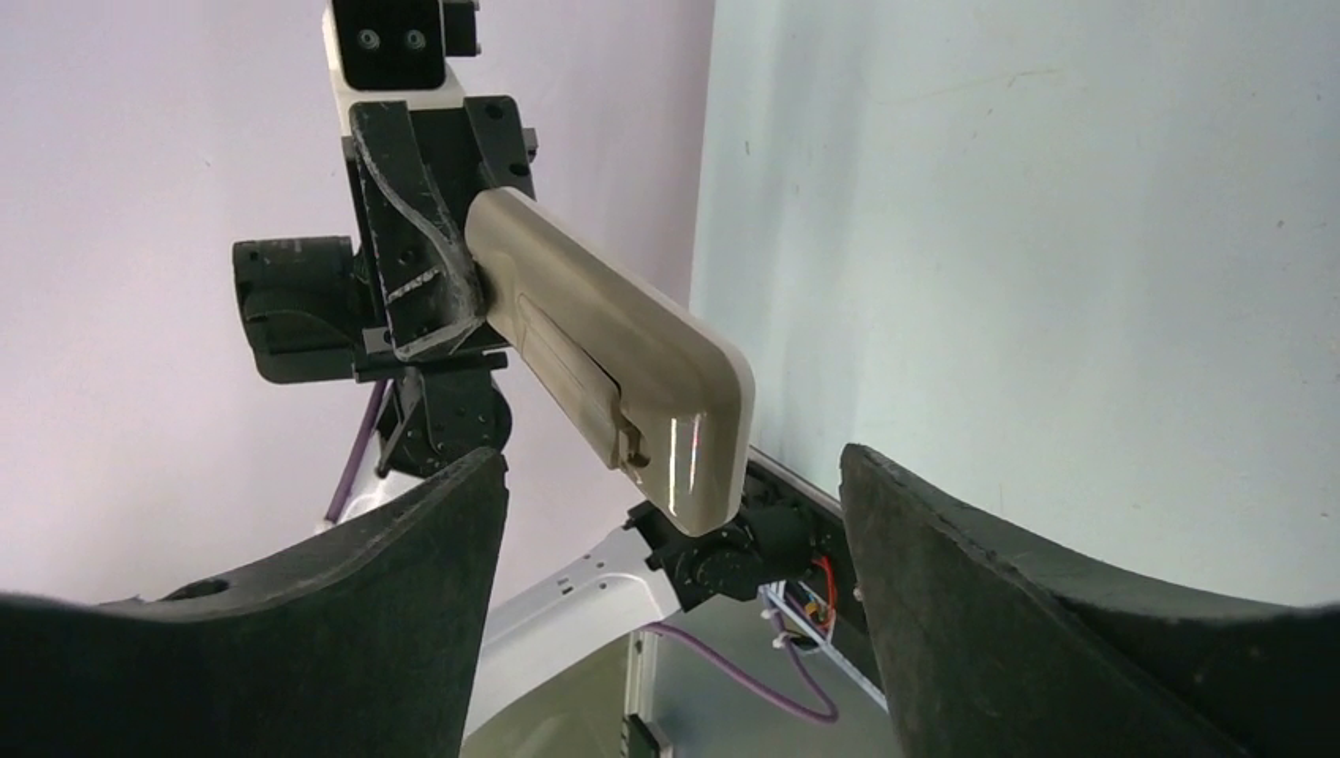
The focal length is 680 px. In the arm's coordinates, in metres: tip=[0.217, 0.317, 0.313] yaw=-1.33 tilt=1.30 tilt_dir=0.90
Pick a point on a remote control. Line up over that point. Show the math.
Remote control: pixel (609, 356)
Going straight down, the gripper lands at: (673, 459)
Gap right in the image: about -0.015 m
Gap up in the image: about 0.023 m
Image right, in the arm's axes = (cos(yaw), sin(yaw)) = (cos(-1.33), sin(-1.33)) = (0.238, -0.971)
Image up, in the arm's axes = (-sin(yaw), cos(yaw)) = (0.971, 0.238)
Move = gap right * image right + gap up * image up = -0.015 * (0.238, -0.971) + 0.023 * (0.971, 0.238) = (0.019, 0.020) m
Goal = tip + move = (0.217, 0.317) + (0.019, 0.020) = (0.236, 0.337) m
Length of the move = sqrt(0.019^2 + 0.020^2) = 0.028 m
Lined up to begin with (within 0.02 m)? 0.028 >= 0.02, so no
